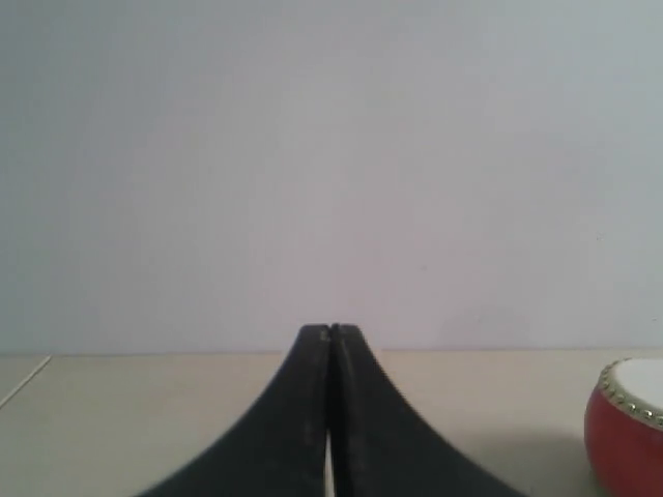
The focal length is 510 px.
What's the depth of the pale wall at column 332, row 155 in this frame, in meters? 0.661 m
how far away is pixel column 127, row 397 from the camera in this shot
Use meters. 0.635 m
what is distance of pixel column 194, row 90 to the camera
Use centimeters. 63.7 cm
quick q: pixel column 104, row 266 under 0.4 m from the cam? no
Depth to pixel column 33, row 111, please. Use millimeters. 641 mm
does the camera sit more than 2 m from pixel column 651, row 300 no
